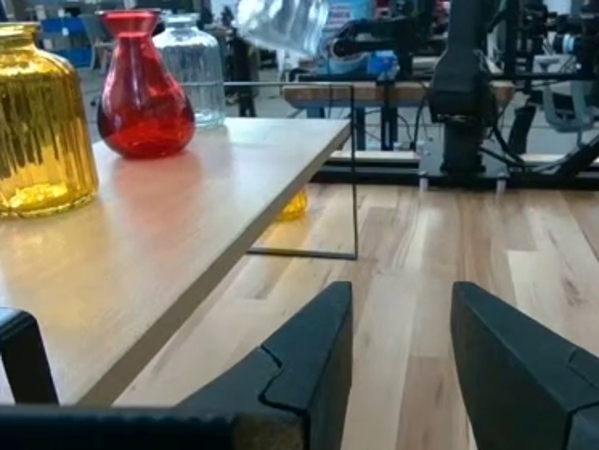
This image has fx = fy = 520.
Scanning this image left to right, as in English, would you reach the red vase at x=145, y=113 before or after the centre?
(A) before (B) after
A
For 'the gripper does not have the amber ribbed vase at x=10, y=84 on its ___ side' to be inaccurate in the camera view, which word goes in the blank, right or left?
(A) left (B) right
A
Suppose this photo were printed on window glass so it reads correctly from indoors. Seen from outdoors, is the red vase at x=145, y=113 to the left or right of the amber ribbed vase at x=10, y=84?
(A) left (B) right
A
